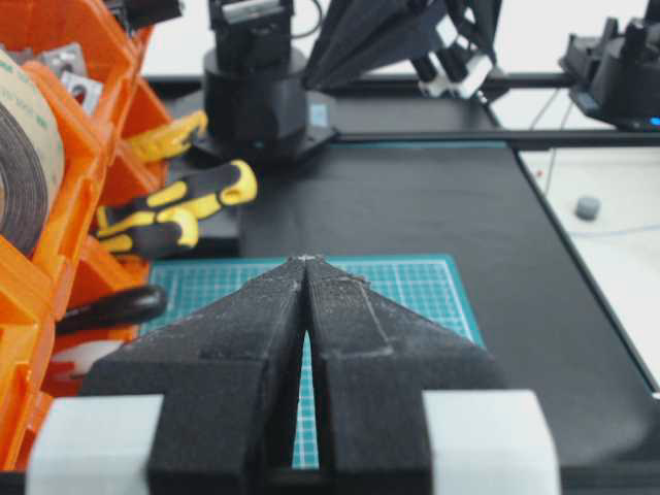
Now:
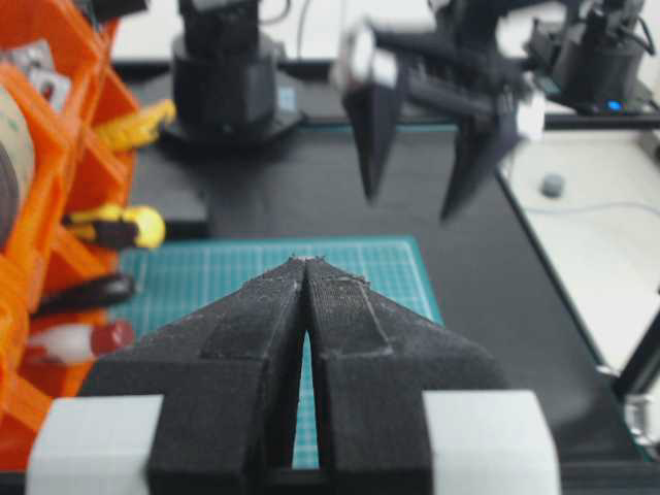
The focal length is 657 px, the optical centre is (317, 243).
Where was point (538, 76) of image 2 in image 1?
[576, 92]
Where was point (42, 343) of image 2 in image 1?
[71, 360]
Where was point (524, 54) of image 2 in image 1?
[560, 70]
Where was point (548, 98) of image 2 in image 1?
[586, 114]
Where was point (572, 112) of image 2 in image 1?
[613, 129]
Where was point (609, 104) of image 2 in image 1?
[651, 120]
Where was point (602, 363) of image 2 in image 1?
[656, 390]
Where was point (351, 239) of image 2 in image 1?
[386, 257]
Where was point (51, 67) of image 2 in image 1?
[83, 72]
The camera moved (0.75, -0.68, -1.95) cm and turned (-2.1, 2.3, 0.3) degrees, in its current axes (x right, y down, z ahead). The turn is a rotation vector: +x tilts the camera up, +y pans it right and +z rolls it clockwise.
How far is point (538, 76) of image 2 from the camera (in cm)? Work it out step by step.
Same point in image 1: (576, 92)
Lens distortion: small
Without the rotation = (576, 92) rotated by (2.1, -2.3, -0.3) degrees = (547, 68)
Parallax in x = 547 - 538 = 9 px, too small to triangulate
Depth by eye ≈ 91.2 cm
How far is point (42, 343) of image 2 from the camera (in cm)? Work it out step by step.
Same point in image 1: (71, 360)
Lens distortion: small
Without the rotation = (71, 360) rotated by (2.1, -2.3, -0.3) degrees = (43, 338)
Parallax in y = 338 - 343 = -5 px, too small to triangulate
Depth by eye ≈ 32.1 cm
